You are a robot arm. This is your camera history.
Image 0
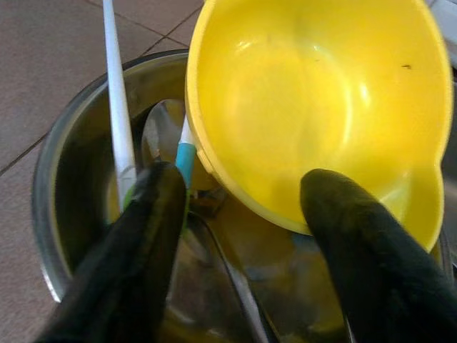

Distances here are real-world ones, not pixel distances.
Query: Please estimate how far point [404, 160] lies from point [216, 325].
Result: ~11.8 cm
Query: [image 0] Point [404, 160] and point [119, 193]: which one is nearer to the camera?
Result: point [119, 193]
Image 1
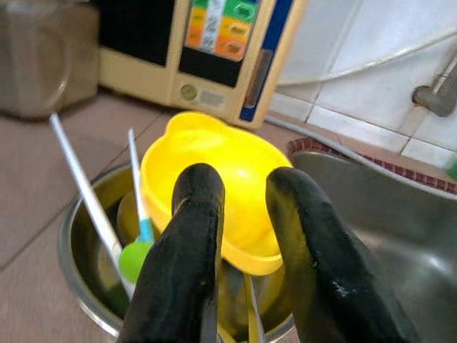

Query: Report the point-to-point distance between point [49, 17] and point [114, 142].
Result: ~11.5 cm
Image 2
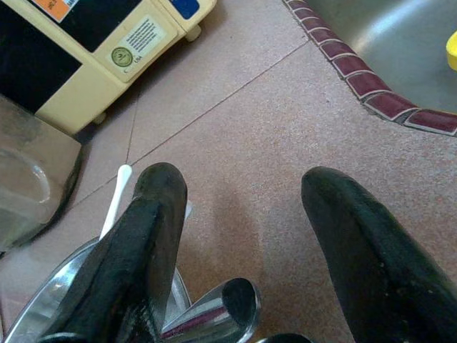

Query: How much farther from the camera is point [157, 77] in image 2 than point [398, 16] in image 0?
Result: 17.5 cm
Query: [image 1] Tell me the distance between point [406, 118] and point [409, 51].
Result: ~11.7 cm
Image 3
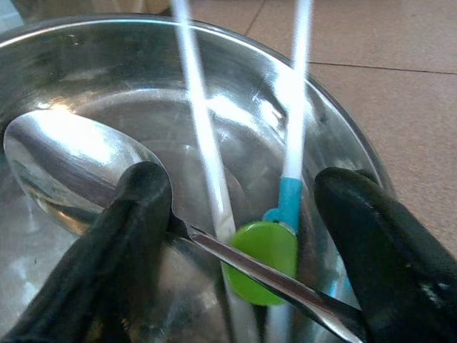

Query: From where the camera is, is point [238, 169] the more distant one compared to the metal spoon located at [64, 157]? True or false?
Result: true
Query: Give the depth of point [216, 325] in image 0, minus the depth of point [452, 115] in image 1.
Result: -38.1 cm
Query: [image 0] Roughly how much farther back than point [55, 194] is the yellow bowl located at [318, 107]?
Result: ~5.2 cm
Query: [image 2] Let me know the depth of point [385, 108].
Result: ~12.4 cm
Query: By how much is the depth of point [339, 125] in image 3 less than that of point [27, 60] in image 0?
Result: 4.4 cm
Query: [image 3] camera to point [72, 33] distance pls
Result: ~12.0 cm
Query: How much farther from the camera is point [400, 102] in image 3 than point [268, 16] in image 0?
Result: 3.9 cm
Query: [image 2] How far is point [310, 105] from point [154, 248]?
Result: ~11.9 cm
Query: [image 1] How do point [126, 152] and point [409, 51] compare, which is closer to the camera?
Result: point [126, 152]
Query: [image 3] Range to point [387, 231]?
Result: ~6.5 cm
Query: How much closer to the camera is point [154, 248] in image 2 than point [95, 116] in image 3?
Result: 8.1 cm
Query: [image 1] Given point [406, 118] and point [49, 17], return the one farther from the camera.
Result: point [406, 118]
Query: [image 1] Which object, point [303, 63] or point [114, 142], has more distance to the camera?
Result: point [303, 63]
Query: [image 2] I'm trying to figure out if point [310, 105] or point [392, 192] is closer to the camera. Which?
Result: point [392, 192]
